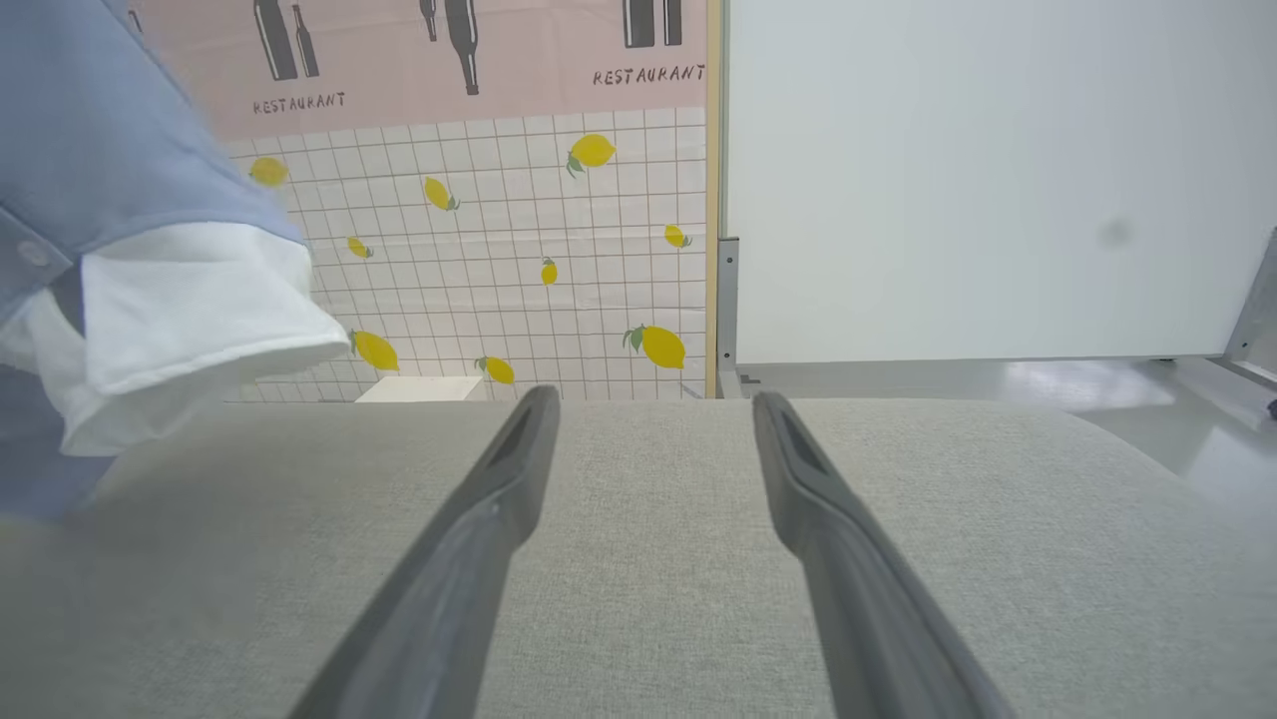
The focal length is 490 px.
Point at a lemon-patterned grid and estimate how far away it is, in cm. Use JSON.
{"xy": [436, 286], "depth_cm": 92.8}
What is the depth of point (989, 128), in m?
0.912
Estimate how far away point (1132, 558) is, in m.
0.264
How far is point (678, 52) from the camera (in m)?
0.741
